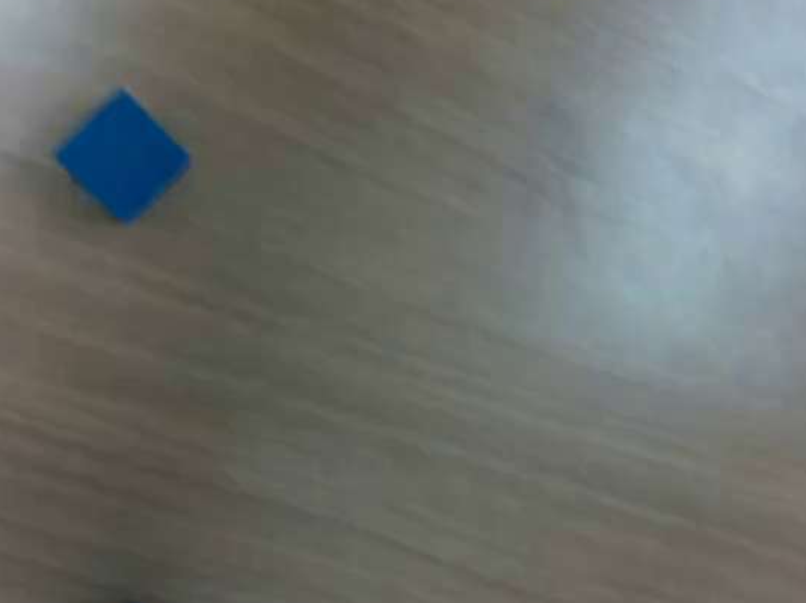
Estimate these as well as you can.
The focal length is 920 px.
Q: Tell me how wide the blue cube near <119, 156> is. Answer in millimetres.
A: 26
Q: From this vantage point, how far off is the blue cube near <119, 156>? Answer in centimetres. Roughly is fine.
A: 24
